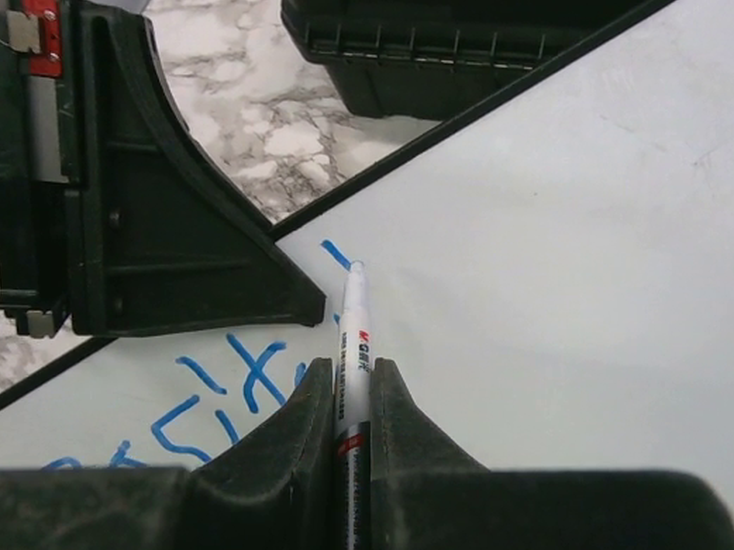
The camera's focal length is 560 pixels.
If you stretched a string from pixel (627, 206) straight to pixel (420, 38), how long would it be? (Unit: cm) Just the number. 21.2
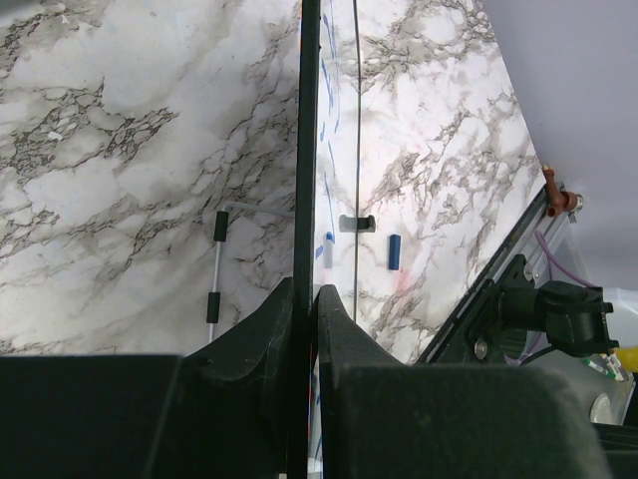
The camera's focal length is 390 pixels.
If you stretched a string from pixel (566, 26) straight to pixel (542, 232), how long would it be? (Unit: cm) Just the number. 33.1
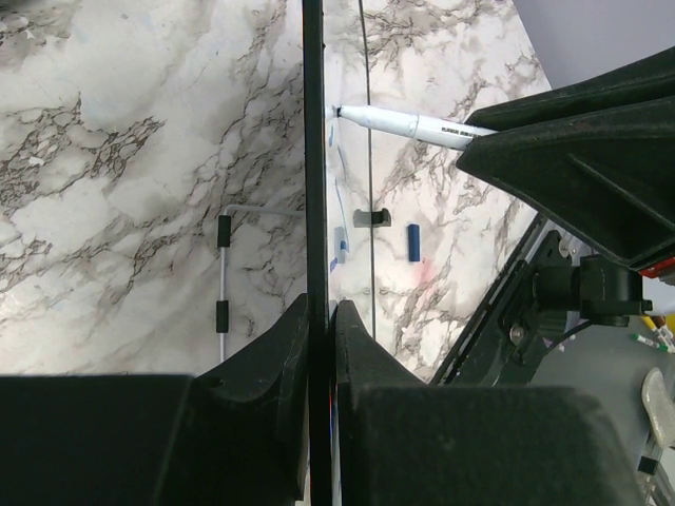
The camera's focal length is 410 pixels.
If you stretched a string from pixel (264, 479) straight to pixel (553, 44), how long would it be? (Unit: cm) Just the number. 76.2
